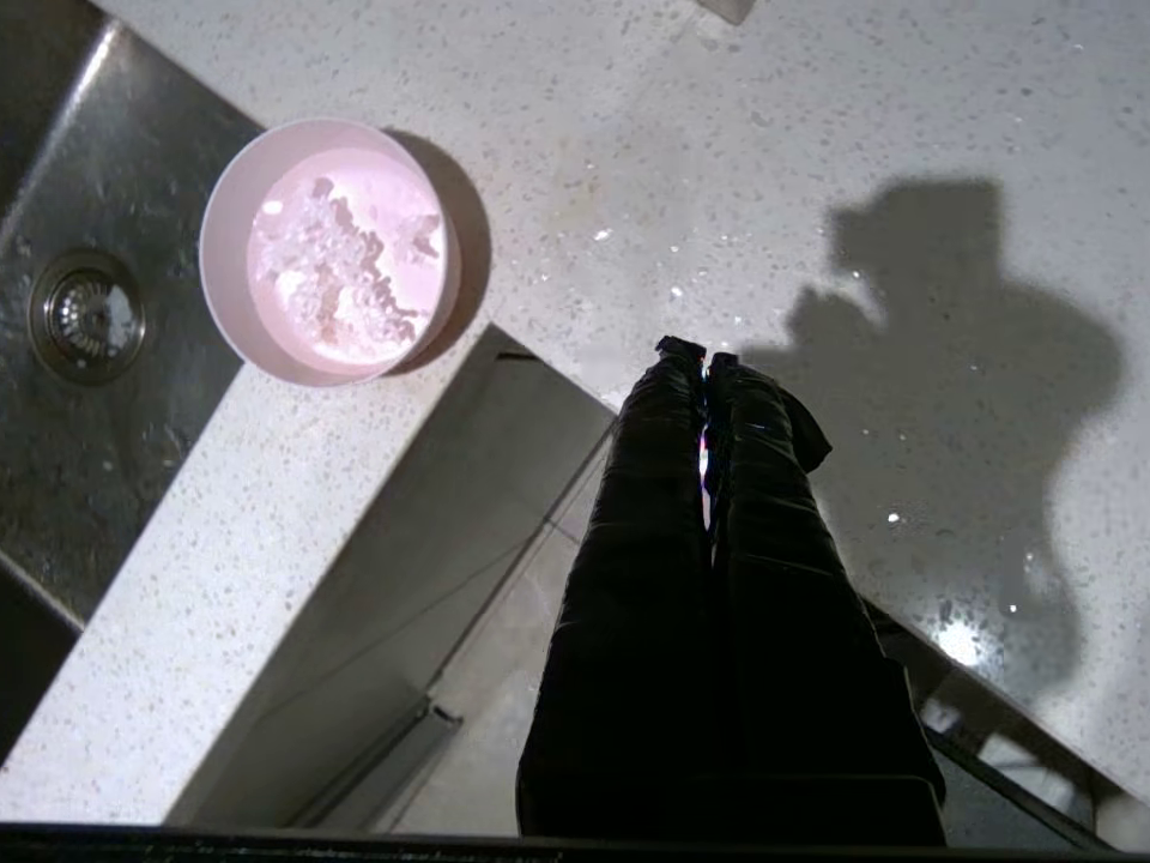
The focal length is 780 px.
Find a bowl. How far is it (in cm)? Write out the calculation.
Location: (330, 252)
Edge pixels: (263, 132), (384, 373)
Apparent size = √((384 − 263)² + (373 − 132)²) = 270 px
Actual size ≈ 11.8 cm
Distance = focal length × actual size / apparent size = 780 × 11.8 / 270 = 34.1 cm
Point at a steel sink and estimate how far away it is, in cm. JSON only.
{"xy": [59, 358], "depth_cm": 68.2}
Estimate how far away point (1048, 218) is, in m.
0.320
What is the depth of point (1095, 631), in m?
0.335
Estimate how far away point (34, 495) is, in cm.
69.3
